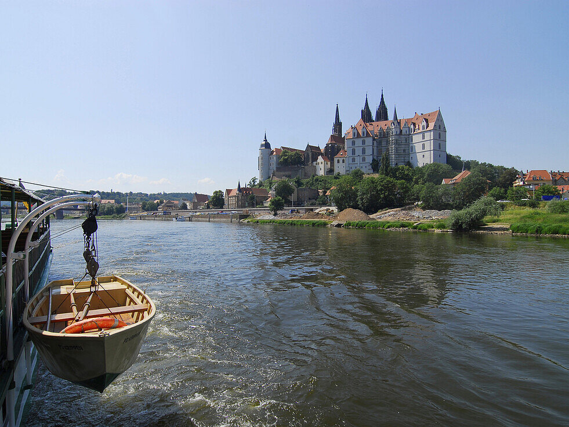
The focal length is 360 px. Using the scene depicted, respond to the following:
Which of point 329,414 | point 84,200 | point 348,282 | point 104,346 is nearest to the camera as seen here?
point 104,346

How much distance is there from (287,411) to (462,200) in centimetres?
8091

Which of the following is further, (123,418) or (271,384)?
(271,384)

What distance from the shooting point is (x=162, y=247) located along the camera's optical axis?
38.0m

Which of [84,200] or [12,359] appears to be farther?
[84,200]

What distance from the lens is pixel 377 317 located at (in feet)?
45.2

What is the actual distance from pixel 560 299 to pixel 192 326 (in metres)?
16.2

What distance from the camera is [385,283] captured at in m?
19.4

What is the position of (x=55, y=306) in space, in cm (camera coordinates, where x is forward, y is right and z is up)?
(936, -616, -249)

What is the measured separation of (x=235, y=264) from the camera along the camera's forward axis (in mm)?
26218

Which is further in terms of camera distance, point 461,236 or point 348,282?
point 461,236

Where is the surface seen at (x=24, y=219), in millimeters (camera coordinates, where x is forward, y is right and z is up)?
(7157, -5352, -129)

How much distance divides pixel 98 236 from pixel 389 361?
2082 inches

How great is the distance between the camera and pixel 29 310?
328 inches

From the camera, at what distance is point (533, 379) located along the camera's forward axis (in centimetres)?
915

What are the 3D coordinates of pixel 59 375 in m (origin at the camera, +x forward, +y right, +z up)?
(6.67, -4.31, -3.09)

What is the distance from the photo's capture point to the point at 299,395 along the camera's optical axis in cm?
833

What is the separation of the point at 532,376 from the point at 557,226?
155 feet

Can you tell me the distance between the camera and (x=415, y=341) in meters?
11.4

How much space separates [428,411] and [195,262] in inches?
869

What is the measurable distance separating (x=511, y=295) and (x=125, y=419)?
17370 millimetres

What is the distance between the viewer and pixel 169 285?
62.8 ft

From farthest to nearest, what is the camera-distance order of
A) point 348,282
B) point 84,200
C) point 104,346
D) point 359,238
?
1. point 359,238
2. point 348,282
3. point 84,200
4. point 104,346
